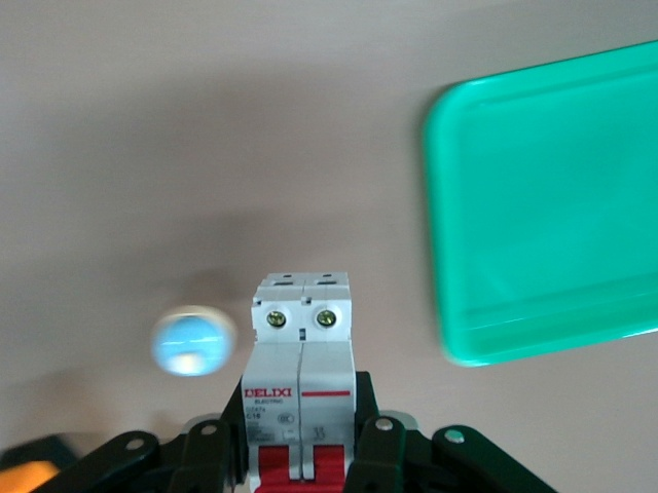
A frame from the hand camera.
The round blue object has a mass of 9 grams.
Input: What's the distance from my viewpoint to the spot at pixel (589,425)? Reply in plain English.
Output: The spot at pixel (589,425) sits about 485 mm away.
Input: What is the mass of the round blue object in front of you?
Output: 9 grams.
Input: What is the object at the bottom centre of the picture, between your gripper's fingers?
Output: It is a circuit breaker.
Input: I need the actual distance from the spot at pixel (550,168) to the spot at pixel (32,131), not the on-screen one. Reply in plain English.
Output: ~406 mm
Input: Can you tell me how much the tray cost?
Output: No, I can't tell its price from the photo.
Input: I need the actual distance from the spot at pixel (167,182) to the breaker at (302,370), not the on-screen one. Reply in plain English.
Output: That's roughly 235 mm.
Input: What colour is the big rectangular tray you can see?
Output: Bright teal green.
